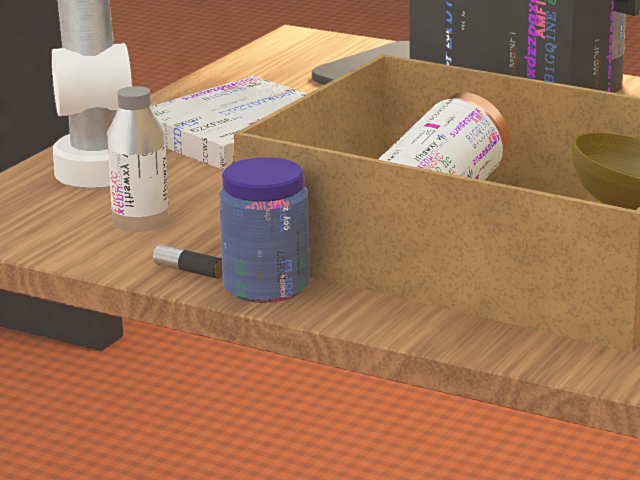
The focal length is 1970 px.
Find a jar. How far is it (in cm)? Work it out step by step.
Pixel: (264, 230)
Endpoints: (262, 157), (267, 302)
Apparent span = sqrt((267 - 262)**2 + (302 - 157)**2) = 145 px
Actual span ~ 12.5 cm
Distance from the camera = focal length * actual span / apparent span = 1970 * 12.5 / 145 = 169.8 cm
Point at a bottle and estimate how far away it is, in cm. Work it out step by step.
Pixel: (137, 164)
Endpoints: (133, 86), (141, 231)
Apparent span = sqrt((141 - 133)**2 + (231 - 86)**2) = 145 px
Actual span ~ 13.4 cm
Distance from the camera = focal length * actual span / apparent span = 1970 * 13.4 / 145 = 182.1 cm
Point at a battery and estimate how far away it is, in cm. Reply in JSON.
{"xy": [188, 261], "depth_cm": 172.8}
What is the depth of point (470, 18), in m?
1.957
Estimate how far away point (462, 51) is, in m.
1.978
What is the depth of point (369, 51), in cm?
229.2
